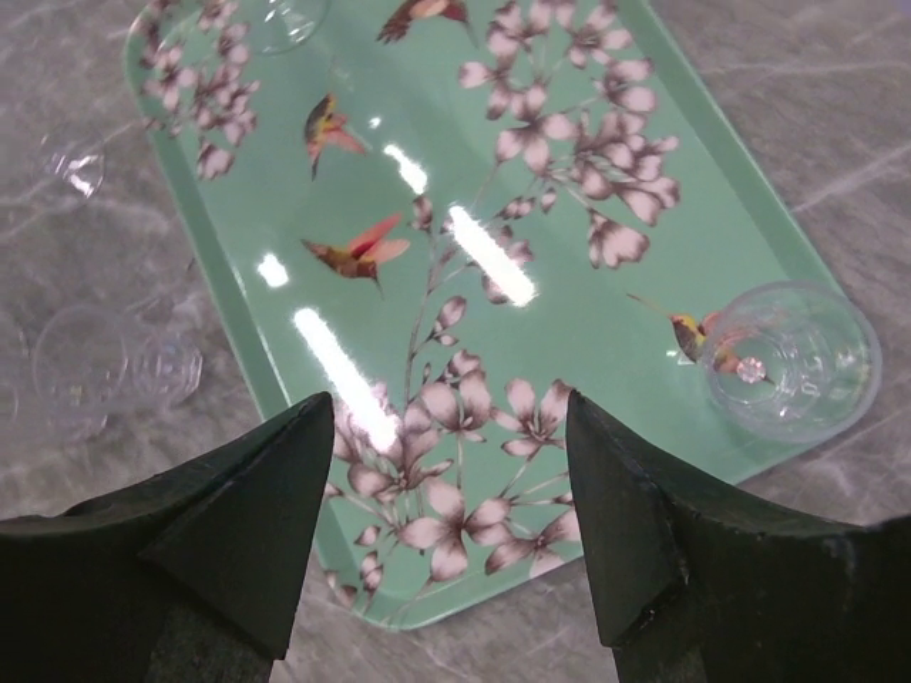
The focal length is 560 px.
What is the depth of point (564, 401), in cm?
30.7
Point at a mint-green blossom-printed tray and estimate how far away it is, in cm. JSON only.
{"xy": [429, 212], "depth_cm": 33.7}
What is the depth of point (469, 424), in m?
0.318
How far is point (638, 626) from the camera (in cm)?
8.5
